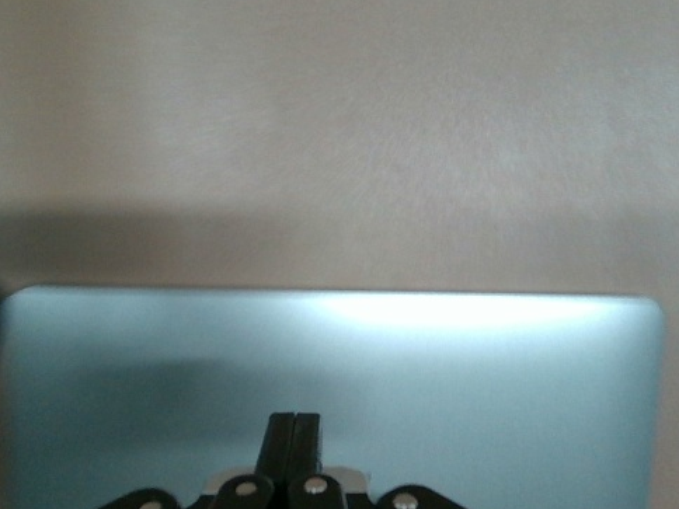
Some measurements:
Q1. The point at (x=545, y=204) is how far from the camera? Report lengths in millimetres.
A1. Approximately 263 mm.

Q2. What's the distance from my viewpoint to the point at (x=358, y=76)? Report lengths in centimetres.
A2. Somewhere near 24.6 cm.

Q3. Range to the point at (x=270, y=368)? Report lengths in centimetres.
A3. Approximately 25.1 cm.

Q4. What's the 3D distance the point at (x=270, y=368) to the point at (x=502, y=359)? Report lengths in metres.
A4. Best guess: 0.112 m.

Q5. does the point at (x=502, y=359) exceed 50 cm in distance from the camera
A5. no

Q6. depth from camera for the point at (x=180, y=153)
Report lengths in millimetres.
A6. 240 mm from the camera.

